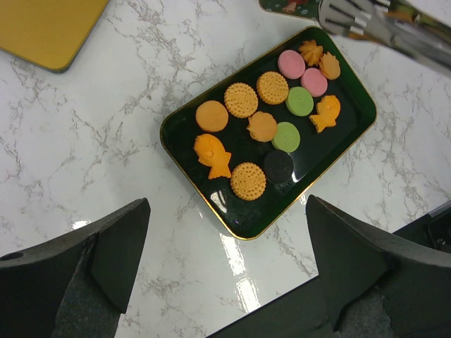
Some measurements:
Would moving the black round cookie at (277, 165) a bit to the right, as the camera sees it, bring it sideways closer to the orange fish cookie at (208, 148)?
no
Which way would a fan aimed from the orange fish cookie at (208, 148) at the black round cookie at (277, 165) push the air, right or left as seen by the camera?
right
